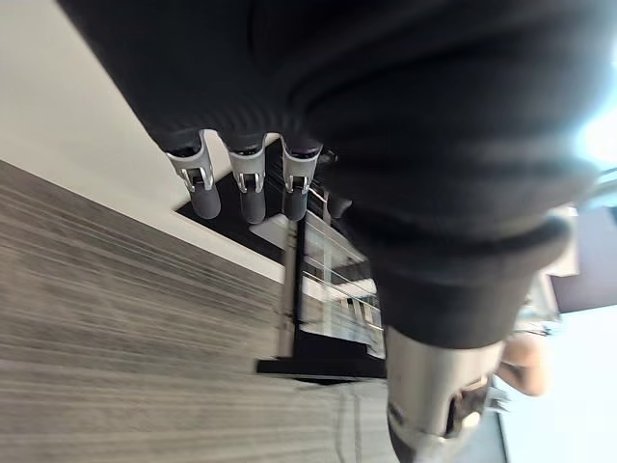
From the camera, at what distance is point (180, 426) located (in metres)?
0.70

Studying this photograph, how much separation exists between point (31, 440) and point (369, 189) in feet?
2.51

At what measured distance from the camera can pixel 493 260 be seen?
0.07m

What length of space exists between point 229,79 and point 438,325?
0.271 ft

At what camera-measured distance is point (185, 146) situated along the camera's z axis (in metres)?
0.11

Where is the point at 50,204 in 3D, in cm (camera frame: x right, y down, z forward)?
(-53.1, -6.9, 58.1)

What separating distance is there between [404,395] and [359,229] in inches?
3.46

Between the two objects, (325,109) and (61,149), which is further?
(61,149)

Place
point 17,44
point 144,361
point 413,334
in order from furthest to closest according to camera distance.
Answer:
point 144,361 → point 17,44 → point 413,334

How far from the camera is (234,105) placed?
7.1 cm

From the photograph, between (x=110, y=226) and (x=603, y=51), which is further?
(x=110, y=226)

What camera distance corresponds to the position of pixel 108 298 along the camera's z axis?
2.079 feet

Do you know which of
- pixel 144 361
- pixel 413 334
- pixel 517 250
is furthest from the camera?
pixel 144 361

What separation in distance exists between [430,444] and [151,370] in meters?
0.72

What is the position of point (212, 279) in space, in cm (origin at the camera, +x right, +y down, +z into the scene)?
(-30.2, 11.3, 84.4)

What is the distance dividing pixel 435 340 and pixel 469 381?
2.2cm

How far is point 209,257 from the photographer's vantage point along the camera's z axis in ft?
2.80

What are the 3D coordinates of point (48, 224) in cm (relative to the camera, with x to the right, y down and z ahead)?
(-52.9, -3.1, 57.5)

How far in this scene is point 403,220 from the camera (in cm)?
6.8

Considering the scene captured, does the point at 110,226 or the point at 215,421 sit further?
the point at 215,421

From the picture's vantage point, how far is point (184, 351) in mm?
739

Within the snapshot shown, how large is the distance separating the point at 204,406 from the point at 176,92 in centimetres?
86.1

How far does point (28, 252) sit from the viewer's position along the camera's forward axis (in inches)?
21.55
